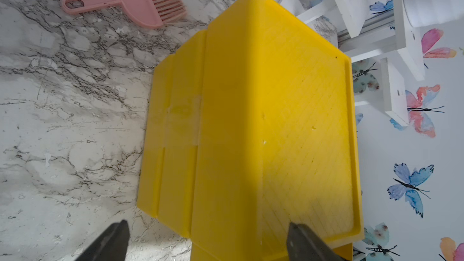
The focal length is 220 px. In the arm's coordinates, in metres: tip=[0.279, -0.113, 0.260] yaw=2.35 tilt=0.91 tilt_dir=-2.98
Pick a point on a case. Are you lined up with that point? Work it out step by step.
Case: pixel (279, 130)
Where the gripper would land if lowered straight down: (97, 185)
Gap right in the image ≈ 0.087 m
Gap up in the image ≈ 0.051 m
Image right, in the arm's axes = (cos(yaw), sin(yaw)) = (cos(2.35), sin(2.35)) = (-0.703, 0.711)
Image up, in the arm's axes = (-sin(yaw), cos(yaw)) = (-0.711, -0.703)
Move = gap right × image right + gap up × image up = 0.087 × (-0.703, 0.711) + 0.051 × (-0.711, -0.703) = (-0.097, 0.026) m
Target = tip + move = (0.279, -0.113) + (-0.097, 0.026) = (0.182, -0.087) m
Distance to move = √((-0.097)² + 0.026²) = 0.100 m
Lined up (within 0.02 m)? 0.100 ≥ 0.02, so no
